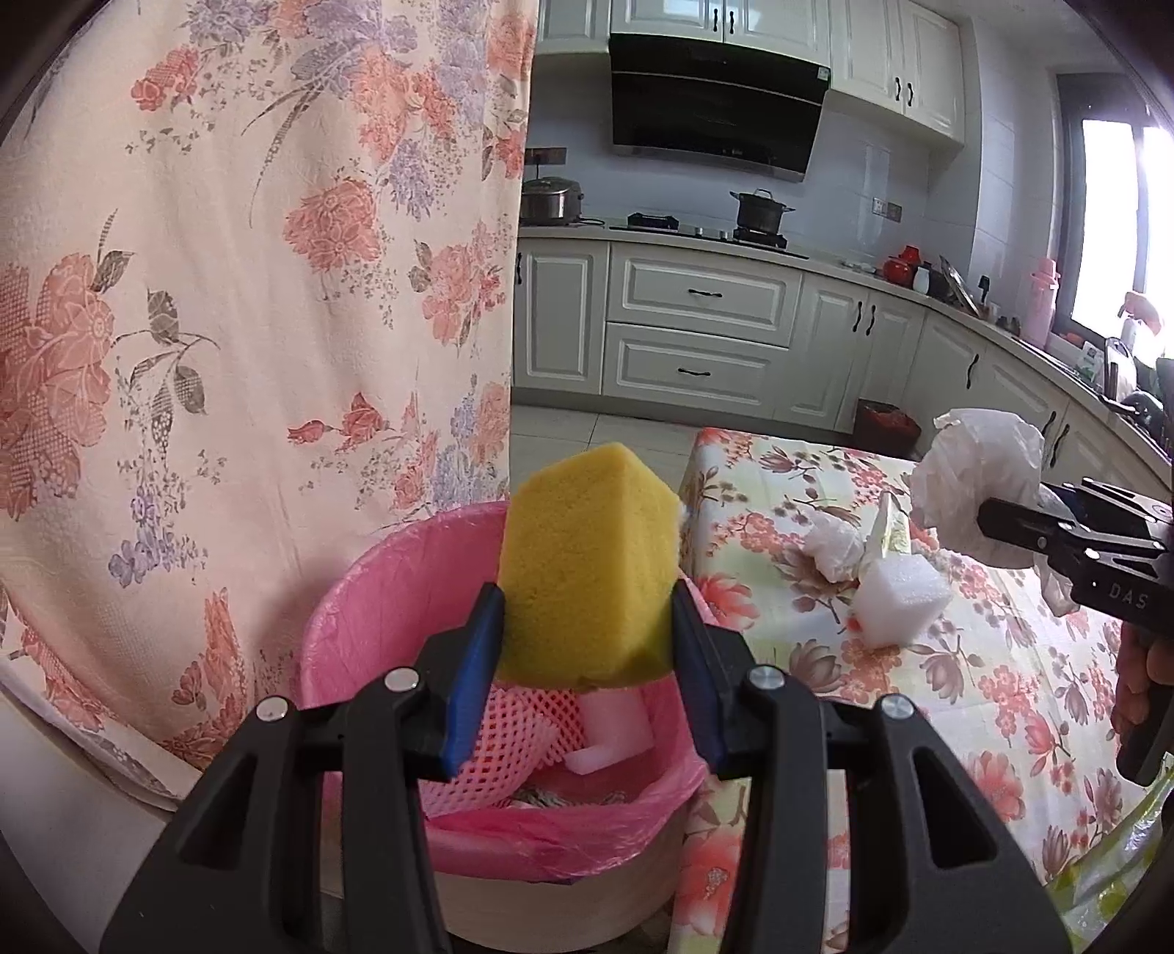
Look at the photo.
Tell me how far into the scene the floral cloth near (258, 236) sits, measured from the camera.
18.9 cm.
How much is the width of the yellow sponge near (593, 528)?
4.8 cm.
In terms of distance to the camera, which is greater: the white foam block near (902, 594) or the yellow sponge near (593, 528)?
The white foam block.
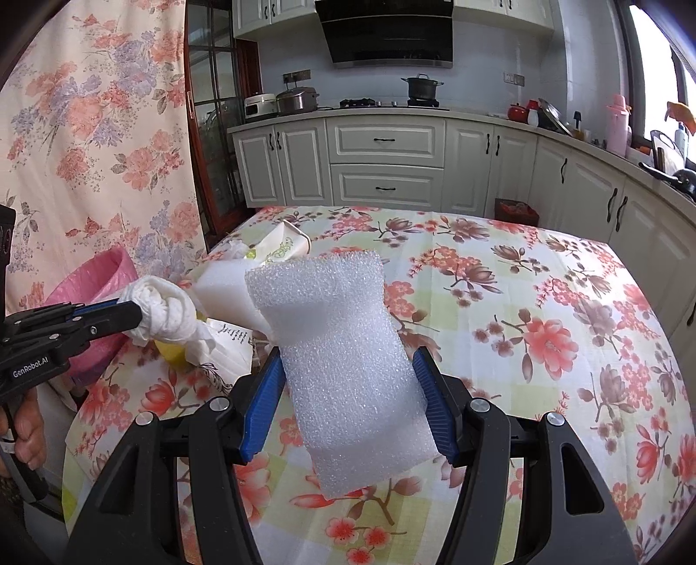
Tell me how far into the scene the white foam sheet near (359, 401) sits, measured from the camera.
9.6 cm.
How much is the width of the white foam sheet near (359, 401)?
4.9 cm.
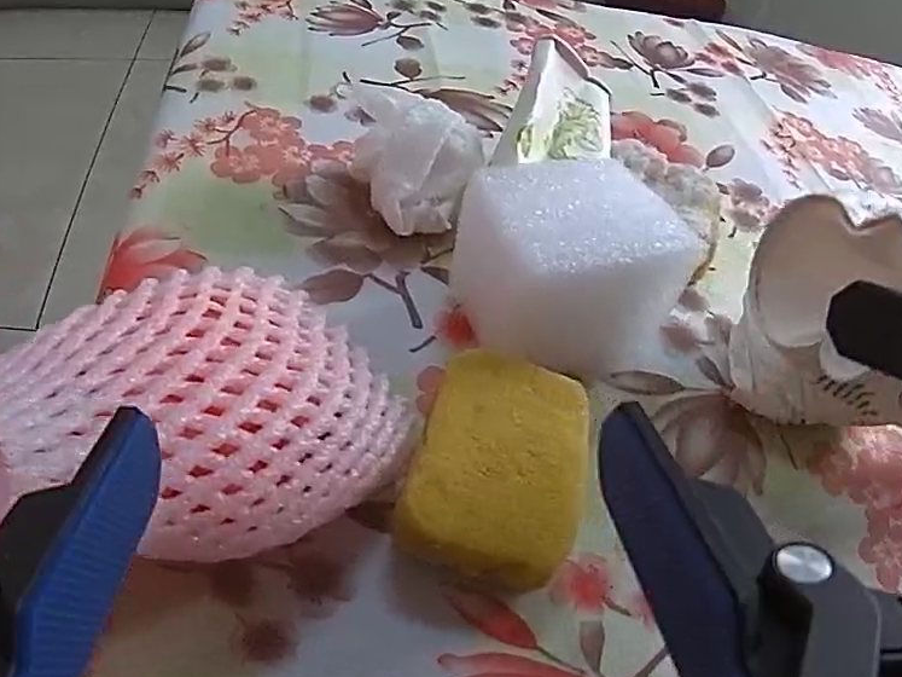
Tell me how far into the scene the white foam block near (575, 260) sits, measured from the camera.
22.1 cm.
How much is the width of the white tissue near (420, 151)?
5.6 cm.
